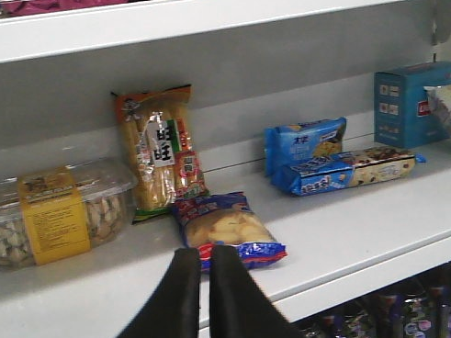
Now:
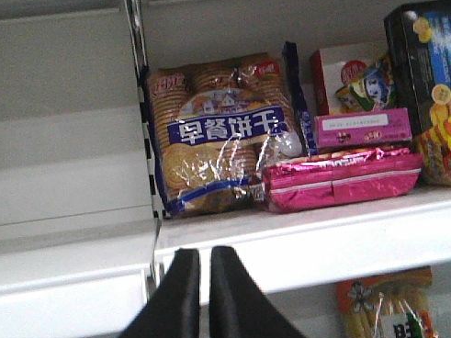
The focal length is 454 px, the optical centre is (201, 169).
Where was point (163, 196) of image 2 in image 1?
out of view
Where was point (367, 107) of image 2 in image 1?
out of view
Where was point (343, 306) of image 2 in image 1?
[119, 118]
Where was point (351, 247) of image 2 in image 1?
[37, 38]
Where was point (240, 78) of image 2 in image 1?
out of view
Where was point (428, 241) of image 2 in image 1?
[98, 33]
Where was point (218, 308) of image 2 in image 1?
on the gripper
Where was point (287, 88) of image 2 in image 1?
out of view
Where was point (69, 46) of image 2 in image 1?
out of view
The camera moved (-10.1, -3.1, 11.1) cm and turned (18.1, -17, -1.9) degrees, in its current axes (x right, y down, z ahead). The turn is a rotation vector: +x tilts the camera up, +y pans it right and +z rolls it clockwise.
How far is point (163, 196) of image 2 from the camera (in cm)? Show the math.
Same point in image 1: out of view, so can't triangulate
Depth by eye ≈ 53.7 cm
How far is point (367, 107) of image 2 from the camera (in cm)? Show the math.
Same point in image 1: out of view, so can't triangulate
Depth by eye ≈ 53.5 cm
